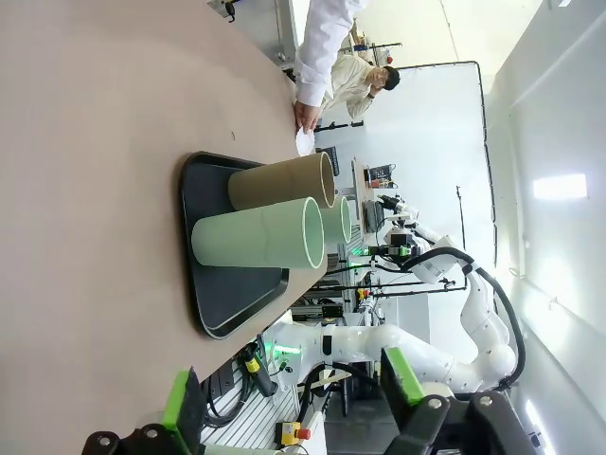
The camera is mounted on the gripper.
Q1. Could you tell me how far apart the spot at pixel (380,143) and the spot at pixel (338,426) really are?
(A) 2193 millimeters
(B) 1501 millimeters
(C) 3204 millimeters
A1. (C) 3204 millimeters

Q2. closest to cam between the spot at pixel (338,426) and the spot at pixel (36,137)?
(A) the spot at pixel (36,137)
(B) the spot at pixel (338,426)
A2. (A) the spot at pixel (36,137)

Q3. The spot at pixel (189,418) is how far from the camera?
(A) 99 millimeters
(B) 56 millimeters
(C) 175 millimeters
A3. (A) 99 millimeters

